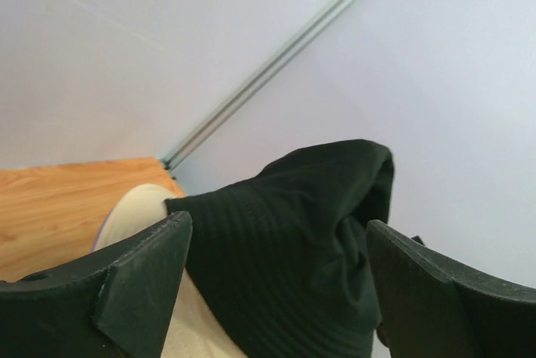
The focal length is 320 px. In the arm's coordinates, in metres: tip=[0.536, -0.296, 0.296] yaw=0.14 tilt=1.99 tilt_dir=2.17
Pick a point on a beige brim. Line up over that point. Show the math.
Beige brim: at (197, 338)
Where the gripper would land: below the image
Error right in the image ≈ 0.031 m
Error up in the image ≈ 0.032 m
Image right, in the arm's axes = (cos(yaw), sin(yaw)) = (cos(0.14), sin(0.14)) = (0.990, 0.140)
Image up, in the arm's axes = (-sin(yaw), cos(yaw)) = (-0.140, 0.990)
Move = error right * image right + error up * image up = 0.031 * (0.990, 0.140) + 0.032 * (-0.140, 0.990) = (0.026, 0.036) m
Target = tip + move = (0.536, -0.296) + (0.026, 0.036) = (0.562, -0.260) m
Distance to move = sqrt(0.026^2 + 0.036^2) = 0.044 m
Lined up to begin with (within 0.02 m)? 0.044 >= 0.02, so no
